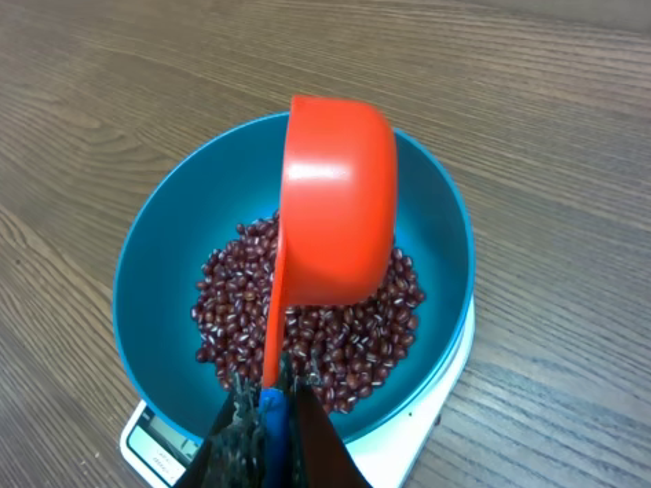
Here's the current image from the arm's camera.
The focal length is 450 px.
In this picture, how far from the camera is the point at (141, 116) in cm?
42.3 cm.

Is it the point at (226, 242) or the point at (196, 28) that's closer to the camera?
The point at (226, 242).

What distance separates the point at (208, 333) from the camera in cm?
24.4 cm.

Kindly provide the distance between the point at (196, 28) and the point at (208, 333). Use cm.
37.2 cm.

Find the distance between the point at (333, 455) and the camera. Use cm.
6.3 cm.

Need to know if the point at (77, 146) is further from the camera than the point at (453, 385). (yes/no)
Yes.

